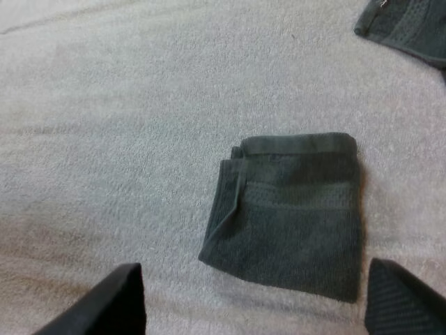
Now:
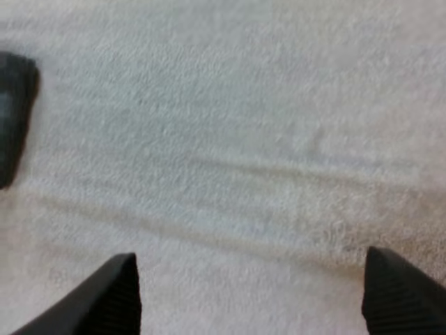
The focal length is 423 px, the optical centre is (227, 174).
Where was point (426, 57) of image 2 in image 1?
[425, 144]
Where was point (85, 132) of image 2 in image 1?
[119, 221]
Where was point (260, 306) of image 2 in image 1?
out of view
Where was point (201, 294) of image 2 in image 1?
out of view
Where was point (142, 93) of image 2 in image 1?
[172, 184]
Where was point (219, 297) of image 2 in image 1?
out of view
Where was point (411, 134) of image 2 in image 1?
[421, 210]
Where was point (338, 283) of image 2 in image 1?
out of view
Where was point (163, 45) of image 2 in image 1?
[190, 142]
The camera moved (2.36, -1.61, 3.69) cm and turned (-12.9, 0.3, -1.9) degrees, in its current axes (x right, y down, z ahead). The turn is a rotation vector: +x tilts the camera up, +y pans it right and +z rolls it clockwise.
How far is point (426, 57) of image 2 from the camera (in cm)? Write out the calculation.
Match in image 1: (425, 144)
Lens distortion: small
Without the rotation = (425, 144) rotated by (12.9, -0.3, 1.9) degrees = (433, 52)
Disparity in x = 433 - 426 = 7 px, too small to triangulate
Depth by eye ≈ 35.6 cm
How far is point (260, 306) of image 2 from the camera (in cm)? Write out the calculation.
Match in image 1: out of view, so can't triangulate
Depth by eye ≈ 36.2 cm
